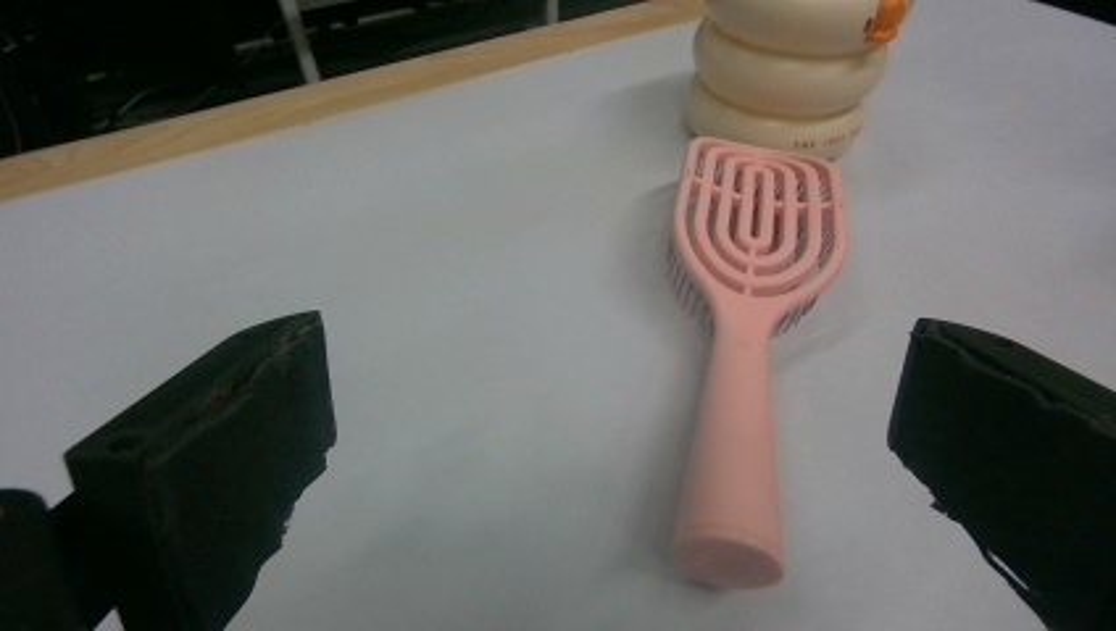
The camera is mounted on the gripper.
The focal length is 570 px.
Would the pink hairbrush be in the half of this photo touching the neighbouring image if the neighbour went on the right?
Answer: Yes.
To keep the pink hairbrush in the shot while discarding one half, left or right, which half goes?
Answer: Left.
